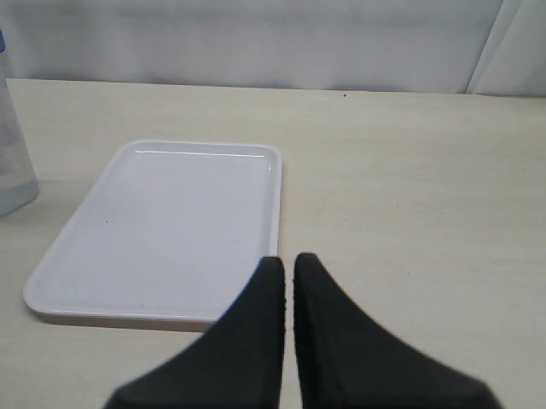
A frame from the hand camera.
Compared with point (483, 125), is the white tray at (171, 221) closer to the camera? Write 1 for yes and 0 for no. 1
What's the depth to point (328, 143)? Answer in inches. Approximately 22.6 inches.
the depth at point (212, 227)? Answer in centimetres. It's about 42.1 centimetres away.
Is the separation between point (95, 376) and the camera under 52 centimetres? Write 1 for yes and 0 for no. 1
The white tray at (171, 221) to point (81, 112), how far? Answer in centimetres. About 30.3 centimetres apart.
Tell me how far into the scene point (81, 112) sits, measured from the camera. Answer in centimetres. Close to 62.2 centimetres.
